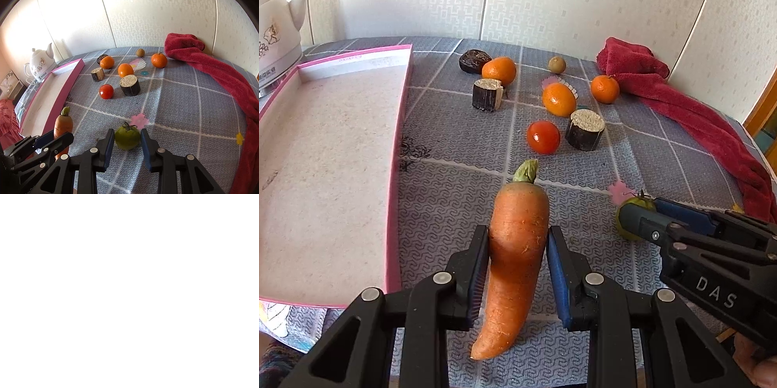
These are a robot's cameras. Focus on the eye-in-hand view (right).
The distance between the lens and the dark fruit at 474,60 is 0.270 m.
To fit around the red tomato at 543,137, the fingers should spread 0.030 m.
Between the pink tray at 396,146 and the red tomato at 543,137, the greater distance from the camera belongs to the red tomato.
